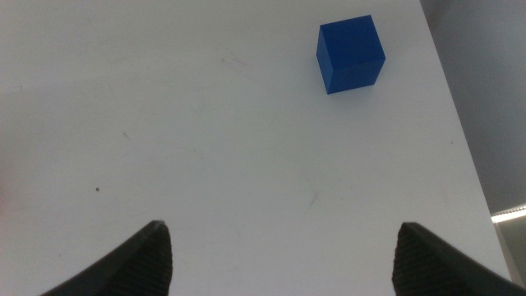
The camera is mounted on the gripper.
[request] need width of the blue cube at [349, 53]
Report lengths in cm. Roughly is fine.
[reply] approximately 6 centimetres
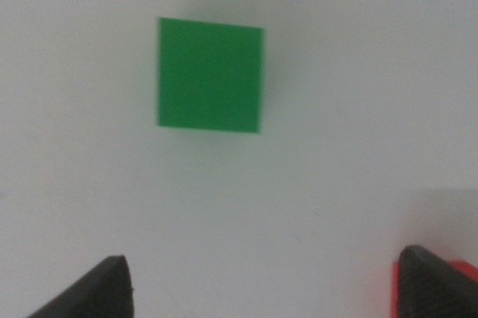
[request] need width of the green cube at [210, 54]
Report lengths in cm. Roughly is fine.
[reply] approximately 5 centimetres
